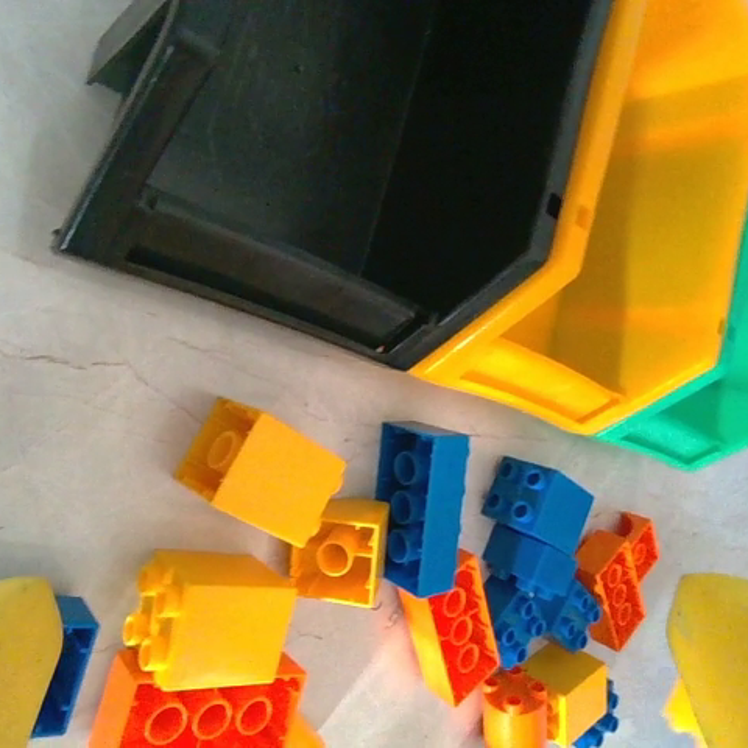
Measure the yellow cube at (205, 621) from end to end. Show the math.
True span ≈ 5.0 cm
Edges: (129, 617), (287, 627)
Span in the image = √((287 - 129)² + (627 - 617)²) = 158 px
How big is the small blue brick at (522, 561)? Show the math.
True span ≈ 4.2 cm
Edges: (487, 545), (569, 582)
Span in the image = √((569 - 487)² + (582 - 545)²) = 90 px
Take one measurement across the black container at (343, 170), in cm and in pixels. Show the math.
True span ≈ 13.5 cm
Edges: (111, 88), (562, 198)
Span in the image = √((562 - 111)² + (198 - 88)²) = 464 px
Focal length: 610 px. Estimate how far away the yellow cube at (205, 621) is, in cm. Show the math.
Depth = focal length · true span / span in the image = 610 · 5.0 / 158 = 19.3 cm
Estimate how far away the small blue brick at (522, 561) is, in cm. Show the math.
Depth = focal length · true span / span in the image = 610 · 4.2 / 90 = 28.5 cm
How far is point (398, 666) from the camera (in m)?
0.277
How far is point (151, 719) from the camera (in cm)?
18.3
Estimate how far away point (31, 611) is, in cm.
8.6
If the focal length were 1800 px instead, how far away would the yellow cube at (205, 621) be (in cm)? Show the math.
Depth = focal length · true span / span in the image = 1800 · 5.0 / 158 = 57.0 cm
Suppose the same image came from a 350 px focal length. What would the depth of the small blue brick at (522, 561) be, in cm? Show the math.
Depth = focal length · true span / span in the image = 350 · 4.2 / 90 = 16.3 cm
